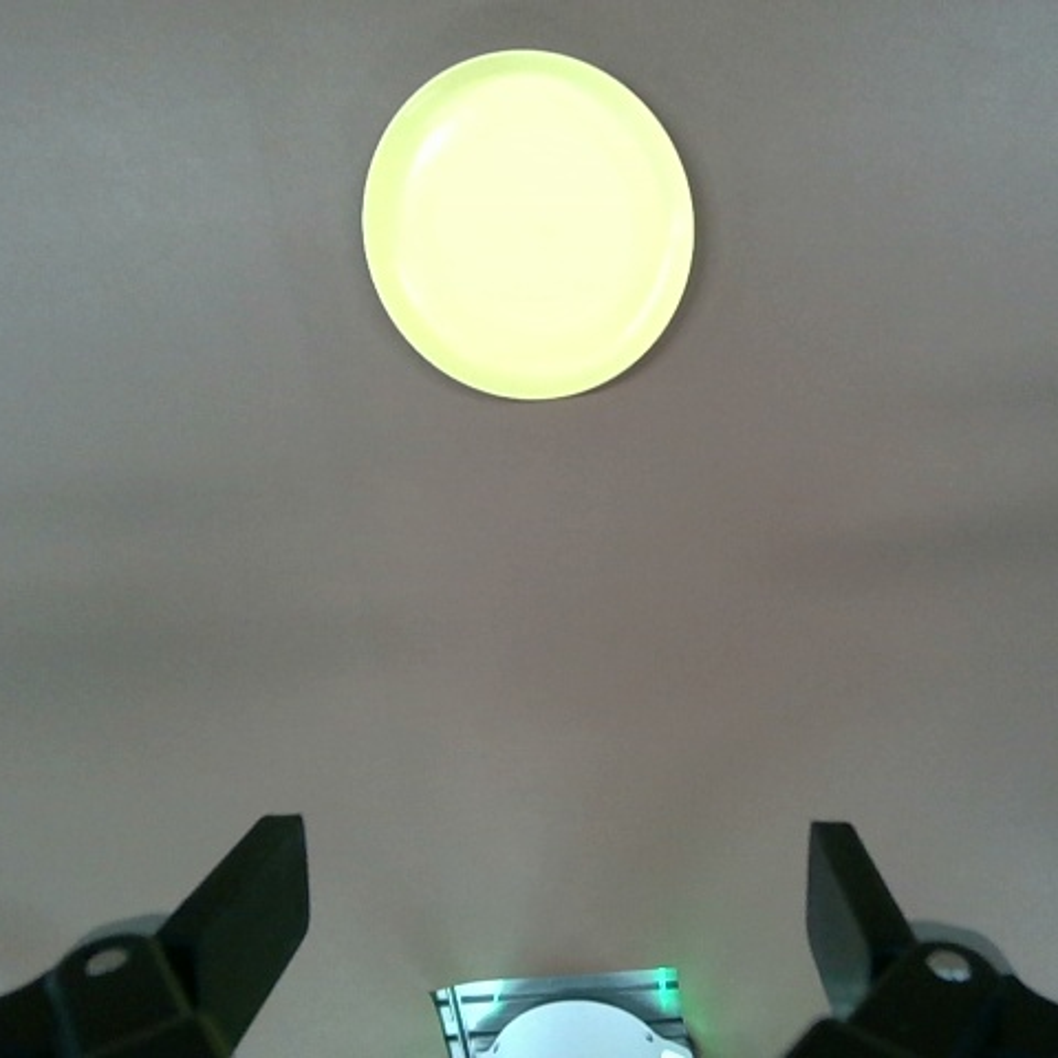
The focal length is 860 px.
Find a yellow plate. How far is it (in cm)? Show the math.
Position in the image: (525, 199)
Endpoints: (527, 51), (527, 397)
Apparent span = 397 - 51 = 346 px
Real span ≈ 18.5 cm
Distance from the camera = focal length · real span / apparent span = 860 · 18.5 / 346 = 46.0 cm
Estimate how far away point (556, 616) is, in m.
0.56
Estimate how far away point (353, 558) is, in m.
0.55
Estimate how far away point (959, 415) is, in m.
0.52
